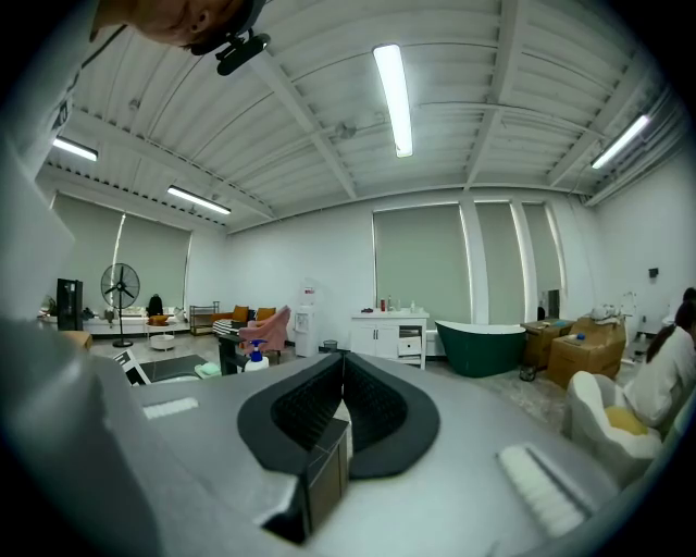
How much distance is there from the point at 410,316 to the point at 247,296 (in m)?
3.431

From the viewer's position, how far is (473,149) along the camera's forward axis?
58.54 inches

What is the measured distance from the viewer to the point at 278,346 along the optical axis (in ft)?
6.589

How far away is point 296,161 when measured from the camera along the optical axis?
192.0 cm

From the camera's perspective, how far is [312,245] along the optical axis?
119.12 inches

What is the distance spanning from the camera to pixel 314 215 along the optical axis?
3.096 m

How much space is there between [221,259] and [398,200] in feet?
14.425

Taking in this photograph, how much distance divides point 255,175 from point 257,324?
220.1 centimetres

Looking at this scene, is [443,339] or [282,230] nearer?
[443,339]

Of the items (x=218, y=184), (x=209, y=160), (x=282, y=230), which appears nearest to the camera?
(x=209, y=160)

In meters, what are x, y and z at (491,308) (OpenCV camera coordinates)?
(2.156, 0.499, 1.961)

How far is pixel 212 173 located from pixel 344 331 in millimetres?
3244

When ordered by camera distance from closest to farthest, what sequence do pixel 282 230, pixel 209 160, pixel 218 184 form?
pixel 209 160
pixel 218 184
pixel 282 230

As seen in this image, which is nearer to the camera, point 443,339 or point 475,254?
point 443,339

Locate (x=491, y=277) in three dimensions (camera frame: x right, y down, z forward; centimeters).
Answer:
(218.2, 4.5, 201.1)

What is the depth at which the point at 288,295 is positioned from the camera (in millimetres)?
3066

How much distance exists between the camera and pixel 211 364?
0.486 meters

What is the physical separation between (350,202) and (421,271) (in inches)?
68.54

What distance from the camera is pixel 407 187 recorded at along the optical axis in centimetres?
230.4

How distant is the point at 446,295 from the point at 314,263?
2.264 m

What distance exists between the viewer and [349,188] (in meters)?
2.348

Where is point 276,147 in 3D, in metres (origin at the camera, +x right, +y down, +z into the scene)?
(-0.857, -1.574, 1.638)

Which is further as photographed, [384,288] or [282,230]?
[282,230]
